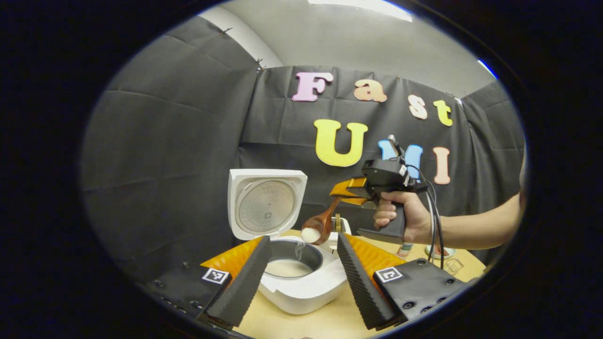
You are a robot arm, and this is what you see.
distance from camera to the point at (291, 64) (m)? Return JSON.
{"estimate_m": 2.095}
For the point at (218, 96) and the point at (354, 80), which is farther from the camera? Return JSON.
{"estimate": "point at (354, 80)"}
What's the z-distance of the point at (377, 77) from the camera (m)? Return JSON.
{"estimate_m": 0.875}
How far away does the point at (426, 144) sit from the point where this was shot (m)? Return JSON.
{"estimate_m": 0.830}
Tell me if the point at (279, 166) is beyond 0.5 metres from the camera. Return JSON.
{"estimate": true}
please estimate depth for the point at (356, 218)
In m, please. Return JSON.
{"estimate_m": 0.930}
